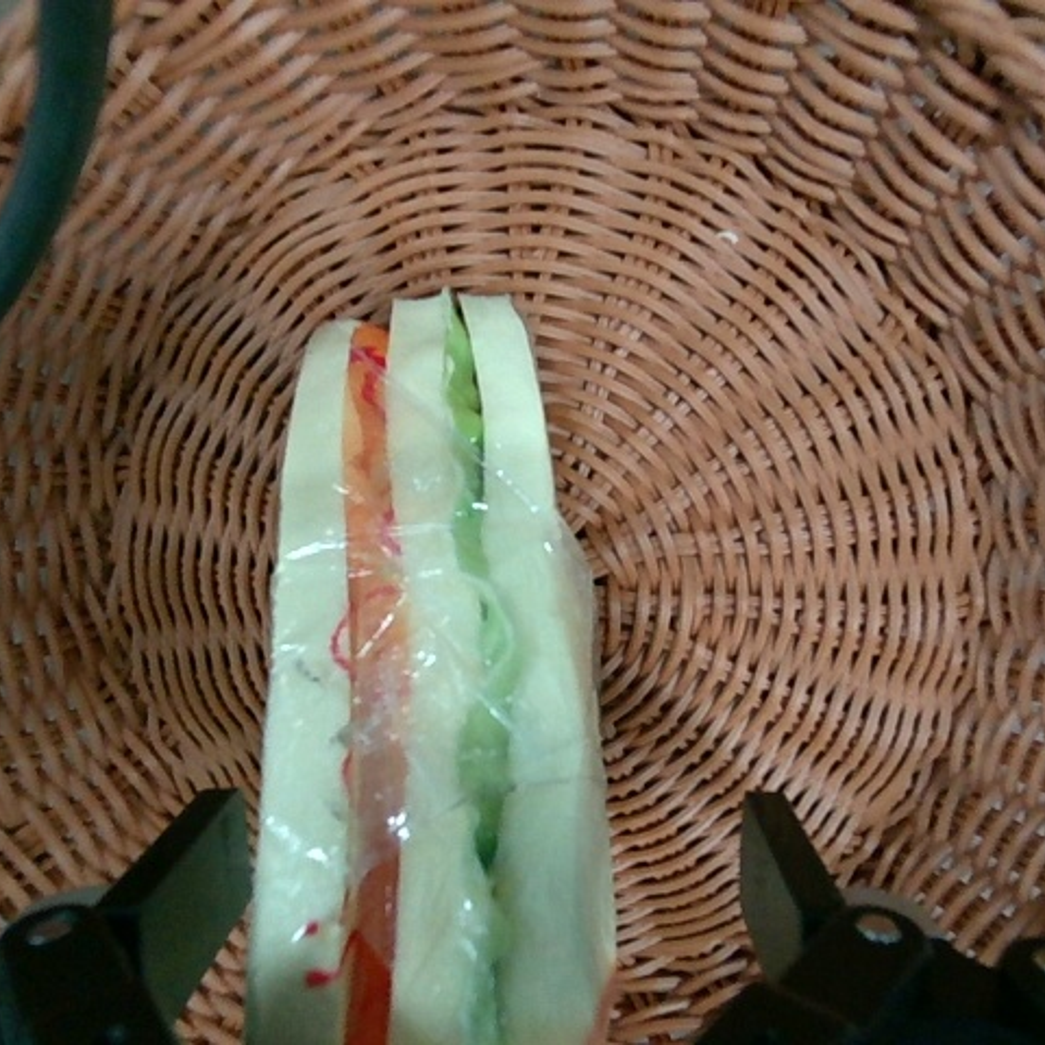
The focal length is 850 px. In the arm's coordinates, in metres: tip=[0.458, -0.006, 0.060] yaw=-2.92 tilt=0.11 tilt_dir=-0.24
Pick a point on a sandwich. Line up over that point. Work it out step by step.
Sandwich: pixel (432, 721)
Spot straight below the gripper: (500, 804)
Error right in the picture ≈ -0.004 m
Error up in the picture ≈ 0.029 m
Picture right, in the arm's axes = (cos(yaw), sin(yaw)) = (cos(-2.92), sin(-2.92)) = (-0.976, -0.220)
Picture up, in the arm's axes = (-sin(yaw), cos(yaw)) = (0.220, -0.976)
Move = error right · picture right + error up · picture up = -0.004 · (-0.976, -0.220) + 0.029 · (0.220, -0.976) = (0.010, -0.027) m
Goal = tip + move = (0.458, -0.006) + (0.010, -0.027) = (0.468, -0.033) m
Length of the move = √(0.010² + (-0.027)²) = 0.029 m
Lined up before moving (within 0.02 m)? 0.029 ≥ 0.02, so no
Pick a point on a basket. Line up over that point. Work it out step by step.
Basket: pixel (906, 436)
Spot straight below the gripper: (500, 804)
Error right in the picture ≈ 0.086 m
Error up in the picture ≈ 0.070 m
Picture right, in the arm's axes = (cos(yaw), sin(yaw)) = (cos(-2.92), sin(-2.92)) = (-0.976, -0.220)
Picture up, in the arm's axes = (-sin(yaw), cos(yaw)) = (0.220, -0.976)
Move = error right · picture right + error up · picture up = 0.086 · (-0.976, -0.220) + 0.070 · (0.220, -0.976) = (-0.069, -0.087) m
Goal = tip + move = (0.458, -0.006) + (-0.069, -0.087) = (0.389, -0.093) m
Length of the move = √((-0.069)² + (-0.087)²) = 0.111 m
Lined up before moving (within 0.02 m)? 0.111 ≥ 0.02, so no
